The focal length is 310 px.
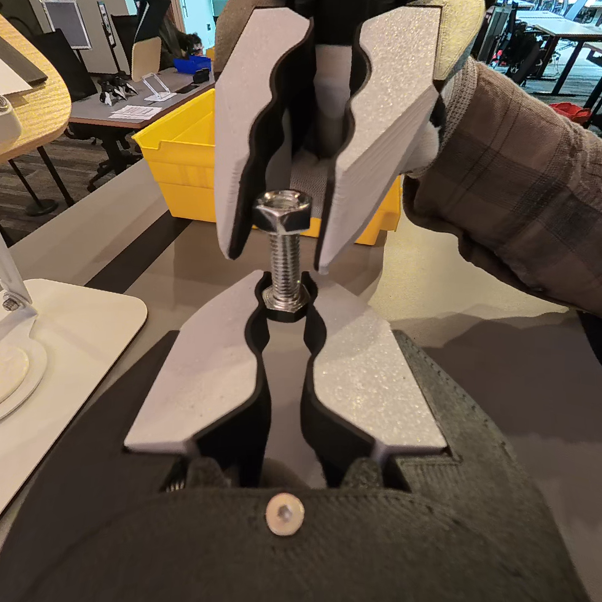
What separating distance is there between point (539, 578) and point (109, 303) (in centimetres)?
33.6

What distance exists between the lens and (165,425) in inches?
2.57

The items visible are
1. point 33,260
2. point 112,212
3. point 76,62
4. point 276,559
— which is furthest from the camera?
point 76,62

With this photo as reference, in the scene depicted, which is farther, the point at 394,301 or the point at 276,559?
the point at 394,301

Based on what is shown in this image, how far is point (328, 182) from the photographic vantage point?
0.082 metres

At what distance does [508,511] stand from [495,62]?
6.178m

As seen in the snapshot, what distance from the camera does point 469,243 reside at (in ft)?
0.853

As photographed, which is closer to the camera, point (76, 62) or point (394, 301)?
point (394, 301)

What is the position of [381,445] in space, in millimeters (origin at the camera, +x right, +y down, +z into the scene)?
(16, 30, 63)

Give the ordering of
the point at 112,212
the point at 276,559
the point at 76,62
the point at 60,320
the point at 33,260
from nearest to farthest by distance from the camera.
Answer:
the point at 276,559 < the point at 60,320 < the point at 33,260 < the point at 112,212 < the point at 76,62

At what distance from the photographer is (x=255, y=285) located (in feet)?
0.372

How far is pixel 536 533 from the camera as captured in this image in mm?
52

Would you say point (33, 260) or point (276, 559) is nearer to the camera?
point (276, 559)

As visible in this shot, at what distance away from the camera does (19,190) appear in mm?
2743

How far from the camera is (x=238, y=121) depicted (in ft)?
0.305

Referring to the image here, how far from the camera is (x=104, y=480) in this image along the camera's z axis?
55 mm

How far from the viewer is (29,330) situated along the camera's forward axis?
0.264m

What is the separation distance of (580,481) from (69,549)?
0.275 metres

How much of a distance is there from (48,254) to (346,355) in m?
0.418

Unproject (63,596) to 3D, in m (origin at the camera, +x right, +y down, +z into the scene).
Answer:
(-0.032, 0.039, 0.039)

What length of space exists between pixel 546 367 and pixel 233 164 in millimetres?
296

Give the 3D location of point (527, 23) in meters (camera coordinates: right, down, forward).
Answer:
(2.928, -3.592, 4.123)

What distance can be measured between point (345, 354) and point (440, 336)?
0.226 m
